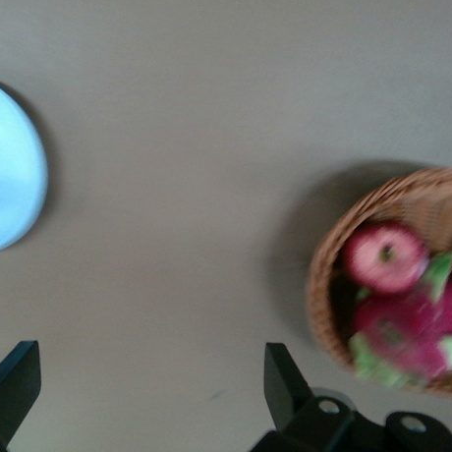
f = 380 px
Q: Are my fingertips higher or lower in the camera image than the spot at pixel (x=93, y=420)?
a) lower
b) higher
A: b
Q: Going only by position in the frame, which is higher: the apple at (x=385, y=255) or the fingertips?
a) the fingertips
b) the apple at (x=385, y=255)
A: b
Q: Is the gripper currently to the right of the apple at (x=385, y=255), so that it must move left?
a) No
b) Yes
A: a
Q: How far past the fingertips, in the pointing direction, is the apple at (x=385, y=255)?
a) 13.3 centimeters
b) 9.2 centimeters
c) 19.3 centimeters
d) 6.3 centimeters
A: c
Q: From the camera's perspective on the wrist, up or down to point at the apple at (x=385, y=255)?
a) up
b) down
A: a
